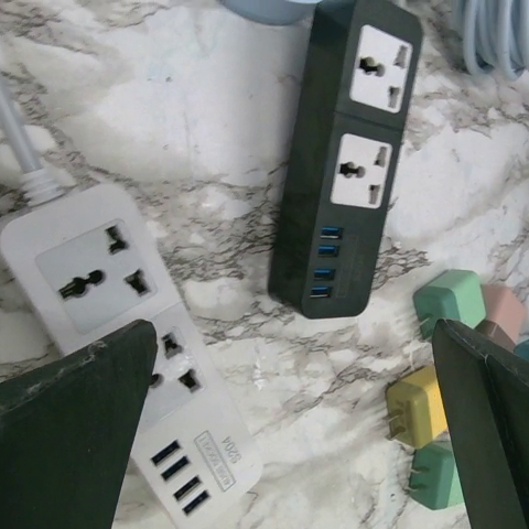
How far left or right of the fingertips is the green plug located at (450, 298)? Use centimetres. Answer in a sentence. Compared with the fingertips, the green plug located at (450, 298) sits off to the side by 9.7 centimetres to the right.
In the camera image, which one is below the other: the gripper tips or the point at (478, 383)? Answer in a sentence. The point at (478, 383) appears below the gripper tips in the camera image.
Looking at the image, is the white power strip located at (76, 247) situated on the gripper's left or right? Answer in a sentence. Relative to the gripper, the white power strip located at (76, 247) is on the left.
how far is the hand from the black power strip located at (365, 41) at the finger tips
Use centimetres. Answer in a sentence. Measured from the fingertips, the black power strip located at (365, 41) is 14.7 centimetres away.
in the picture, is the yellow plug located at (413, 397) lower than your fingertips Yes.
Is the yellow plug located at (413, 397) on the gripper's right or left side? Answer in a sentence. To grasp the yellow plug located at (413, 397), the jaws have to slide right.
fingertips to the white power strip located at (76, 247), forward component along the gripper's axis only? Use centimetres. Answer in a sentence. Along where the gripper points, the separation between its tips and the white power strip located at (76, 247) is 3.7 centimetres.
